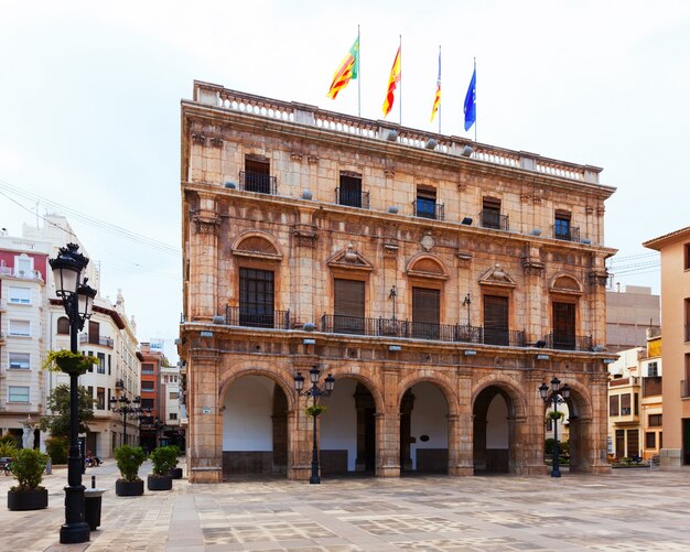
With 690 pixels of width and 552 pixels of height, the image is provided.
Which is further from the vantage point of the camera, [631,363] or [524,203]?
[631,363]

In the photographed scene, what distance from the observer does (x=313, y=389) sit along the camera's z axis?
2620 cm

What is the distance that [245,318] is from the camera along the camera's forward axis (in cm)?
2750

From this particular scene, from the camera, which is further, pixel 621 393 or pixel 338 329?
pixel 621 393

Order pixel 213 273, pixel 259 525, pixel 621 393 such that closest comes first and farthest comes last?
pixel 259 525, pixel 213 273, pixel 621 393

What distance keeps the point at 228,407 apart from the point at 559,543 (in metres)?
18.4

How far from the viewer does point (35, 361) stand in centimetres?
5519

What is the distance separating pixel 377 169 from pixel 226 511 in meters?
17.4

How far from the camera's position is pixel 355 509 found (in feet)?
58.7

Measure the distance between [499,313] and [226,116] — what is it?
49.0 feet

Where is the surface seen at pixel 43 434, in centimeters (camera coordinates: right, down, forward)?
(-2320, 1221, 5544)

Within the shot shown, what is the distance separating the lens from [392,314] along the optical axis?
30031 millimetres

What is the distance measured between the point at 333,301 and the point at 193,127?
8687 mm

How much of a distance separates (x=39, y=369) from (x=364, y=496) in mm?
41032

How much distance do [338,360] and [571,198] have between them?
15.0 m

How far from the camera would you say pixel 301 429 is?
2741 centimetres

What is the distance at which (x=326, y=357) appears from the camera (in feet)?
92.9

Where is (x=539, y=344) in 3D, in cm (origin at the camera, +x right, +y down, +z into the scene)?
(875, 307, 3241)

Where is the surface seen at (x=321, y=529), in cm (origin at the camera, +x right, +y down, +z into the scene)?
(-47, 507, 1441)

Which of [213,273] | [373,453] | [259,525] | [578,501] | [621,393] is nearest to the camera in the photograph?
[259,525]

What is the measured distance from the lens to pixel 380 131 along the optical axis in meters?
30.9

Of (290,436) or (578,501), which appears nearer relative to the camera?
(578,501)

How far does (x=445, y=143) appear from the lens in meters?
32.5
